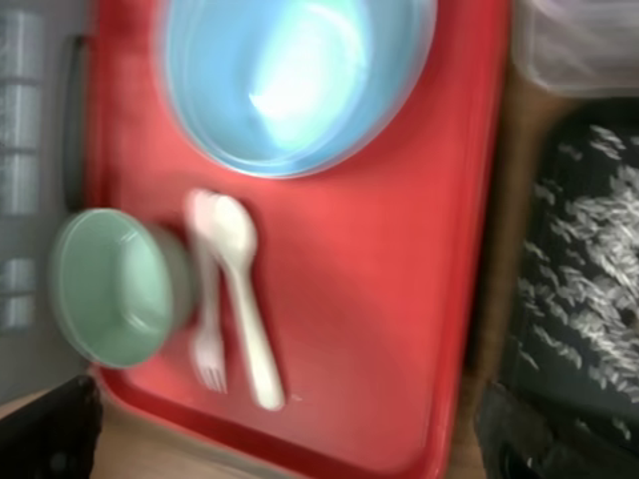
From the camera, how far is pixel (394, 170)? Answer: About 26.8 centimeters
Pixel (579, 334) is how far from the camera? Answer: About 24.0 centimeters
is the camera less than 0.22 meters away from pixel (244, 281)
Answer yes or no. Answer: No
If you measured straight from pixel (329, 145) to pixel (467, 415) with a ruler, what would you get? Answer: About 18.5 centimeters
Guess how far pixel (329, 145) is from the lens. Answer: About 27.0 centimeters
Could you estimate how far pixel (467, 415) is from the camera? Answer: About 26.7 centimeters
